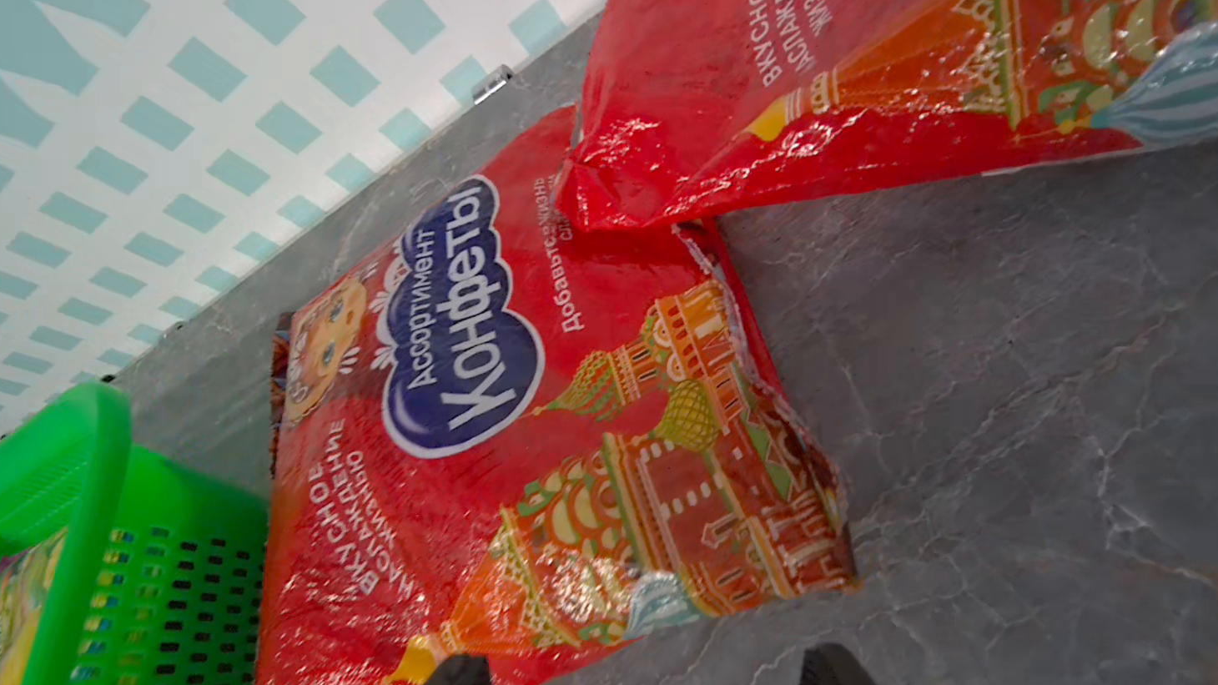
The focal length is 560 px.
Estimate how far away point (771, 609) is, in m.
0.167
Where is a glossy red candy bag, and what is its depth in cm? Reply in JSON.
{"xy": [558, 481], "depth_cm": 17.3}
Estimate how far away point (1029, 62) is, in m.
0.140
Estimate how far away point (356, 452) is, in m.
0.204
